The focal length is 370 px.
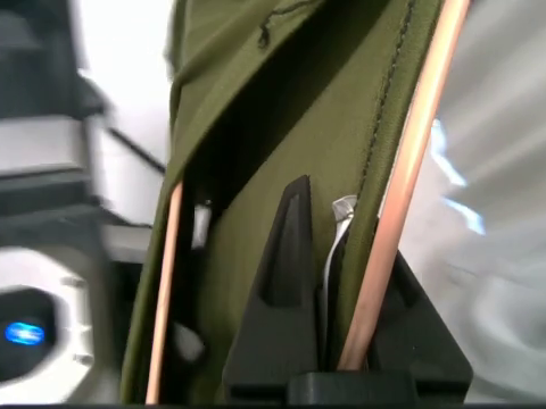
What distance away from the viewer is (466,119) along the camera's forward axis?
129.7 centimetres

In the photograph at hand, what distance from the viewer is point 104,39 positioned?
4.041 ft

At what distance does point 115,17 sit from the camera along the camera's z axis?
1.27m

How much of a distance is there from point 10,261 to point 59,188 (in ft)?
0.24

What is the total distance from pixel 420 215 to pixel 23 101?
1.24 m

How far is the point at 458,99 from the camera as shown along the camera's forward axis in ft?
4.37

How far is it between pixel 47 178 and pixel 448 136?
1390 mm

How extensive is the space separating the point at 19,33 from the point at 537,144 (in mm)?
1255

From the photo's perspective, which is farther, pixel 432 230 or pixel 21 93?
pixel 432 230

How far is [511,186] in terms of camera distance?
3.827 ft

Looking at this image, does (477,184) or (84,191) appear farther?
(477,184)

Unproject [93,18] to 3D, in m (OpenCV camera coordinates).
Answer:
(-0.602, -0.627, 1.249)

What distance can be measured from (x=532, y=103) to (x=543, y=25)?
22.1 centimetres

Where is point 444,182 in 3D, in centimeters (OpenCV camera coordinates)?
(66.6, -8.7, 139.1)

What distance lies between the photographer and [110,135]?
3.691ft

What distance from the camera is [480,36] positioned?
1154mm

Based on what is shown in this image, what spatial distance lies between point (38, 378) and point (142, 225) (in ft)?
1.85

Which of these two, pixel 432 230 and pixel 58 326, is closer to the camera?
pixel 58 326

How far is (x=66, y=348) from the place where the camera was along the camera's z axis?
0.968ft

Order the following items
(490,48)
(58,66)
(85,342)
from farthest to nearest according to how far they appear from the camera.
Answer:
(490,48), (58,66), (85,342)

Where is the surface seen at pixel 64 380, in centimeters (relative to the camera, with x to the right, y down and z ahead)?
(-16.1, 13.6, 28.7)

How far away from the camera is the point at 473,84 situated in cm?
126.5

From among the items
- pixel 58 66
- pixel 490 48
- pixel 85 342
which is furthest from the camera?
pixel 490 48
